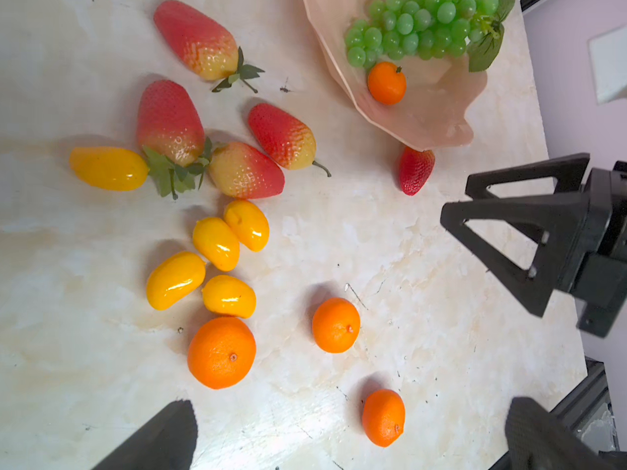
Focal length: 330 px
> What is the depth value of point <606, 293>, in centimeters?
15.0 centimetres
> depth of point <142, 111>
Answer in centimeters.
22.3 centimetres
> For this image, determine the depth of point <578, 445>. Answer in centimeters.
6.6 centimetres
